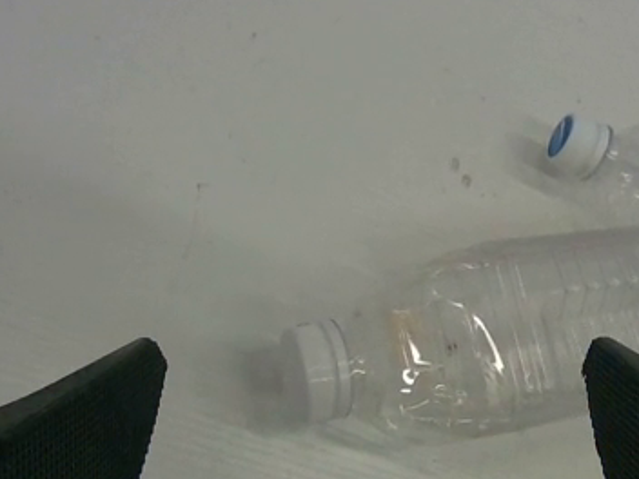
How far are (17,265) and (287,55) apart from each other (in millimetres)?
170

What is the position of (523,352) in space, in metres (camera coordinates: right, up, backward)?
(0.081, -0.045, -0.274)

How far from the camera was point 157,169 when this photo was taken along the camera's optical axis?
0.34m

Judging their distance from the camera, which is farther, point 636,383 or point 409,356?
point 409,356

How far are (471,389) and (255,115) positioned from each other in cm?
17.9

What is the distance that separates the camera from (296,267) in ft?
1.12

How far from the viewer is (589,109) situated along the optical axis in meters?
0.43

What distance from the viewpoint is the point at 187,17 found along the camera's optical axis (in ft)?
1.23

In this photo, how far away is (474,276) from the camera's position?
0.28m

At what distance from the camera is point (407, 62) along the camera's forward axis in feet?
1.32

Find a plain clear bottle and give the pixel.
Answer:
[538, 340]

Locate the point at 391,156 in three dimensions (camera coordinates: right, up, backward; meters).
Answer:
(0.039, 0.044, -0.377)

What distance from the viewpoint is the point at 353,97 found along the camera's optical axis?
0.38 metres

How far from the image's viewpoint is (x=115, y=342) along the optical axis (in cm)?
31.0

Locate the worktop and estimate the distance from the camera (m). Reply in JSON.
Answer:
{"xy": [175, 104], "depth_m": 0.356}

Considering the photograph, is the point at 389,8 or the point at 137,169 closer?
the point at 137,169

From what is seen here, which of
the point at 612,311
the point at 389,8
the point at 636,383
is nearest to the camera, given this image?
the point at 636,383

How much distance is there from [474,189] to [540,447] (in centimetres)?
14.1
